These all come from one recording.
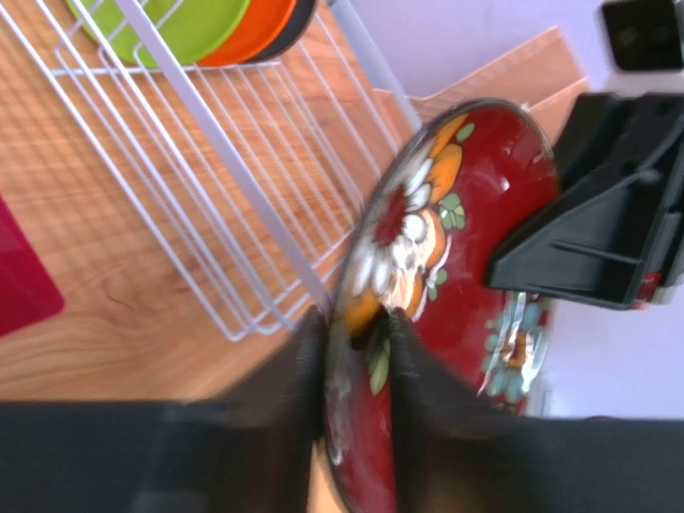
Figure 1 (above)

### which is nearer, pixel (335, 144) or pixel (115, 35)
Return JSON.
{"value": "pixel (115, 35)"}

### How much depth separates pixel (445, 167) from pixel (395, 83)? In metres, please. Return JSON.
{"value_m": 0.319}

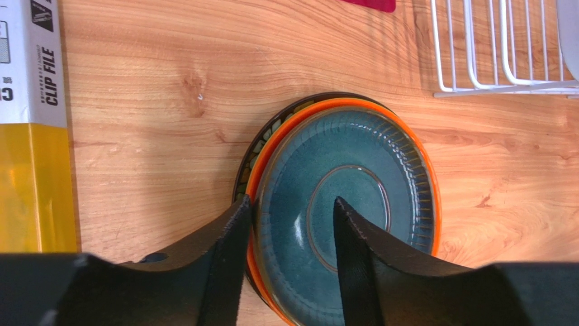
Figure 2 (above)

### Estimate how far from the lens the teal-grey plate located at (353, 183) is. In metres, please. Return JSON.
{"value_m": 0.191}

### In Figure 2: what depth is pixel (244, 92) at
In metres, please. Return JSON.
{"value_m": 0.192}

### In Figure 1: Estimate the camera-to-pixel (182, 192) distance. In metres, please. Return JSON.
{"value_m": 0.348}

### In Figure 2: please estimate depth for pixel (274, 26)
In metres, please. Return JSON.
{"value_m": 0.203}

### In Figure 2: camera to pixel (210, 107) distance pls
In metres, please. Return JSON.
{"value_m": 0.183}

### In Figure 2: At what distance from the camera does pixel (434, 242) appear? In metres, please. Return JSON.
{"value_m": 0.206}

